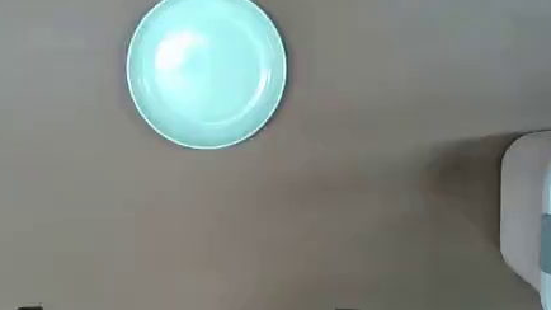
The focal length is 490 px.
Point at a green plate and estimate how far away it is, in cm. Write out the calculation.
Pixel: (206, 64)
Opposite edges: (127, 67), (286, 67)
Span in pixels = 286 - 127 = 159 px
Real span ~ 19.9 cm
Distance from the camera = focal length * real span / span in pixels = 490 * 19.9 / 159 = 61.3 cm
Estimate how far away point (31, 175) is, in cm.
66.7
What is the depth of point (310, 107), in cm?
65.0
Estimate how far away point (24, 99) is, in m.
0.649
